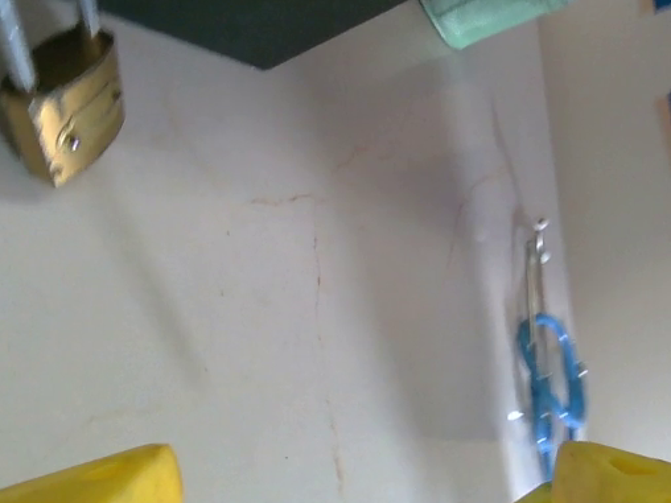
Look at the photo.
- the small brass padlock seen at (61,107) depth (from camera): 11.5 cm
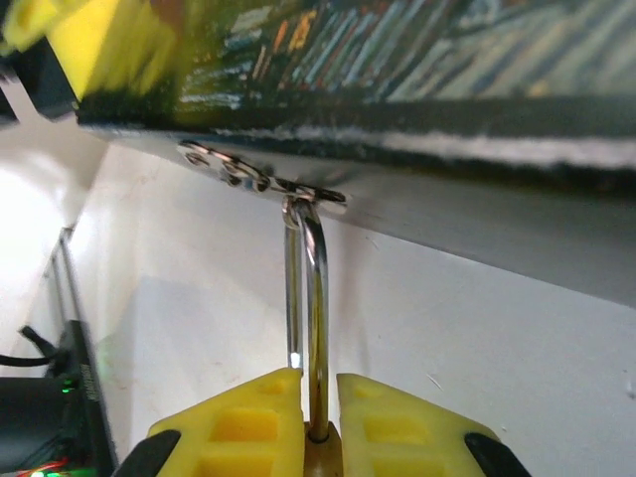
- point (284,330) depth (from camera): 16.0 cm
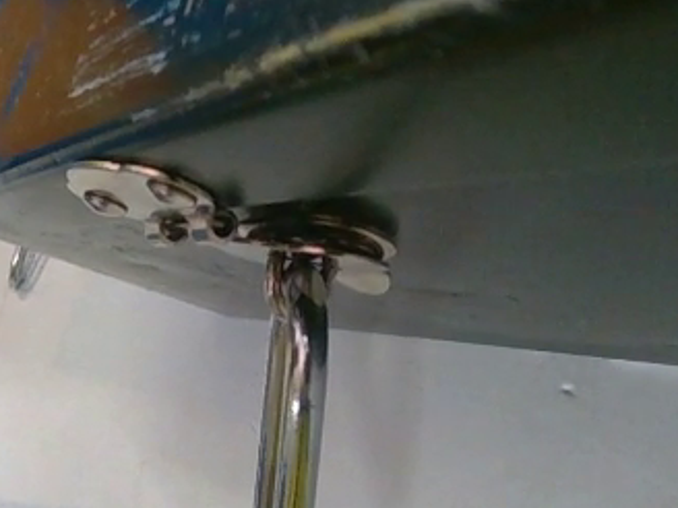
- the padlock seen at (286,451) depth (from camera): 8.3 cm
